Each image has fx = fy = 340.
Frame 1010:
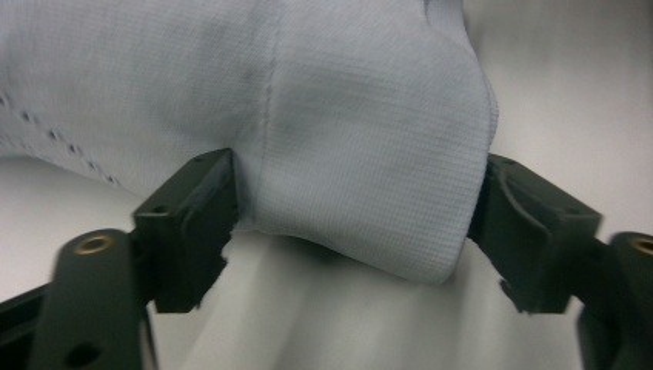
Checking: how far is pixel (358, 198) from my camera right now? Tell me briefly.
9.8 centimeters, roughly.
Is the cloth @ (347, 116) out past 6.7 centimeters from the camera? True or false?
True.
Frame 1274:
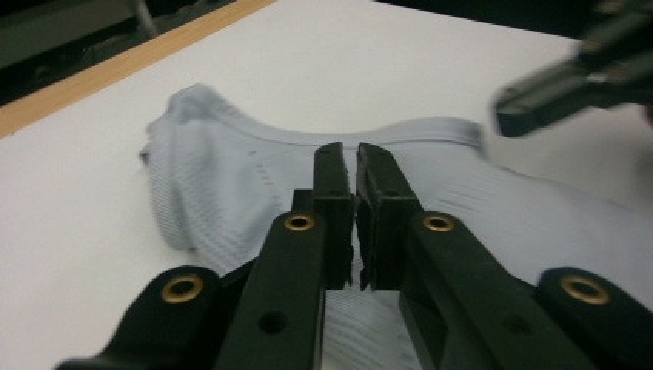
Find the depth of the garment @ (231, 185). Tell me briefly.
19.5 centimeters or so.
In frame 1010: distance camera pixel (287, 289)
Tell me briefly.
Maybe 13.9 centimeters.
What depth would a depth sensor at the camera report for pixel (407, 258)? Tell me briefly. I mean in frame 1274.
Estimated at 8.2 centimeters.
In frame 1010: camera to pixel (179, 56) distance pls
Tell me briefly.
Roughly 10.1 centimeters.
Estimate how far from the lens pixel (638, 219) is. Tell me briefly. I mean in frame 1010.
14.1 centimeters from the camera.
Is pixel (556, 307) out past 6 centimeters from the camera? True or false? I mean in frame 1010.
True.
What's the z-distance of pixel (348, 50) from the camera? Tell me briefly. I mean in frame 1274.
35.2 centimeters.
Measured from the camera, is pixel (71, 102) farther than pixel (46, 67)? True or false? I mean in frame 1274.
False.
